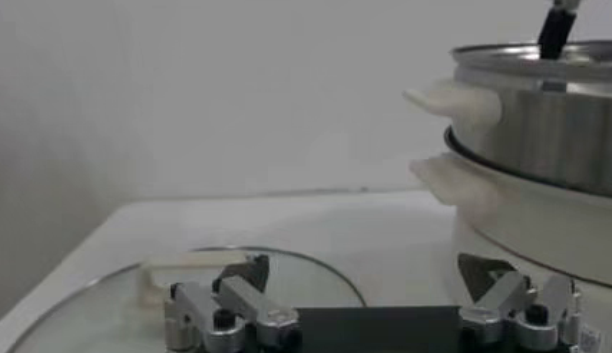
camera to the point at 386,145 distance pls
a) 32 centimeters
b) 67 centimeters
b)
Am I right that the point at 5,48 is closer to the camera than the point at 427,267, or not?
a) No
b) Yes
a)
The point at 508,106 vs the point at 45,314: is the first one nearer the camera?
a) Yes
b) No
a)
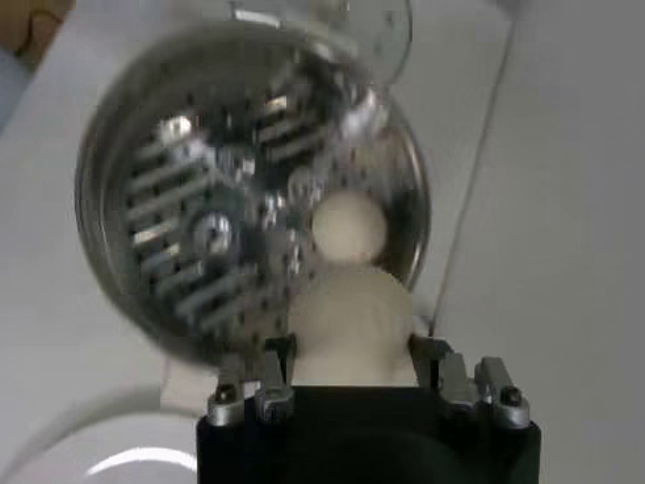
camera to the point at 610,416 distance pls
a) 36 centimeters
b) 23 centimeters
a)
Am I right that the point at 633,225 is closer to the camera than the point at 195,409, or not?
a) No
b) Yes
b)
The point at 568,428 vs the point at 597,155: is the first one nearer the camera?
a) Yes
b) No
a)
